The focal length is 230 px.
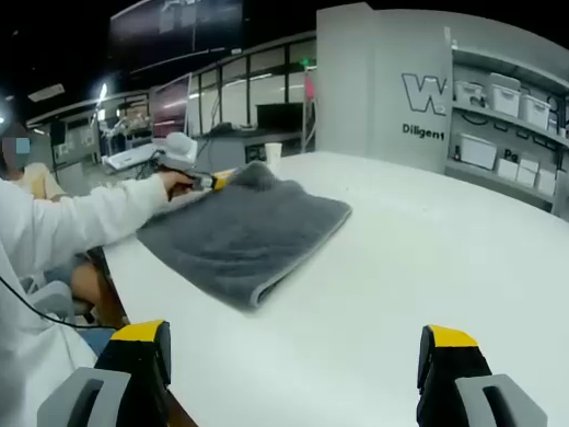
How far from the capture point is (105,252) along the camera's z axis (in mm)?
347

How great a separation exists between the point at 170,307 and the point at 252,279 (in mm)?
112

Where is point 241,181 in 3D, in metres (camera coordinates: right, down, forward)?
(-0.116, -0.087, 0.611)

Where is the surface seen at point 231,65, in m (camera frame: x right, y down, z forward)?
(-1.153, -3.208, 4.170)

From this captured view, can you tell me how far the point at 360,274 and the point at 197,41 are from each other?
795 mm

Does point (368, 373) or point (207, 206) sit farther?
point (207, 206)

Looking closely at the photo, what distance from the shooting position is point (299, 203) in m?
0.51

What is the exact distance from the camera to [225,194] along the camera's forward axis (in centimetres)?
56.0

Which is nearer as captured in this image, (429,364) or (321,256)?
(429,364)

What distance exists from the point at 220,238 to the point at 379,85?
279.9 centimetres

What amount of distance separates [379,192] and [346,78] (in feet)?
8.17

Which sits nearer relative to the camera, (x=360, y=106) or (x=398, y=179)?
(x=398, y=179)

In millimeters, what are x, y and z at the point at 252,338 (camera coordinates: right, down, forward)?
(-34, 130, 214)

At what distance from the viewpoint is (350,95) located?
2.53m

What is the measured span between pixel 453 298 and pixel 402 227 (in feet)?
0.71

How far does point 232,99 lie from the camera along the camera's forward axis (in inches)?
176.02

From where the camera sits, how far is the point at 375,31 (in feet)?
6.59

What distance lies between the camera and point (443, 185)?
0.76m

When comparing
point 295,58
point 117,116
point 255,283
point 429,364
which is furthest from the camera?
point 117,116

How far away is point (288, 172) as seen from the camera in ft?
2.77

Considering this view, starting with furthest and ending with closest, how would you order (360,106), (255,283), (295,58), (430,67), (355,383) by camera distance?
(295,58)
(360,106)
(430,67)
(255,283)
(355,383)

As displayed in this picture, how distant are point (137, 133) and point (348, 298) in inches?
166.11

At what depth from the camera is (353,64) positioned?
2341 millimetres
